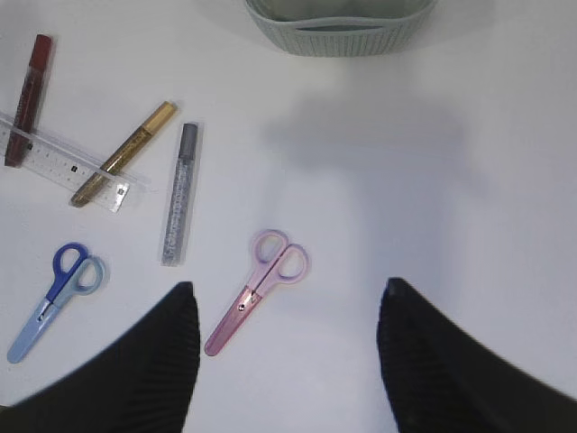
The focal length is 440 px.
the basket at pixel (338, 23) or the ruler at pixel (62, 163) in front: the basket
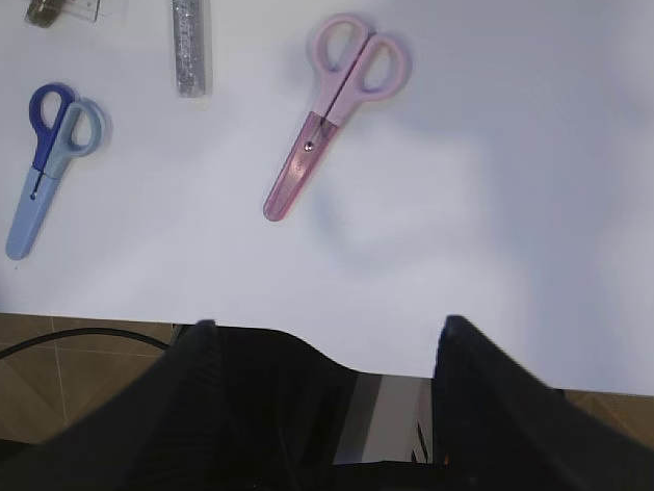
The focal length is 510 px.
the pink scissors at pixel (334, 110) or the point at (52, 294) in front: the pink scissors at pixel (334, 110)
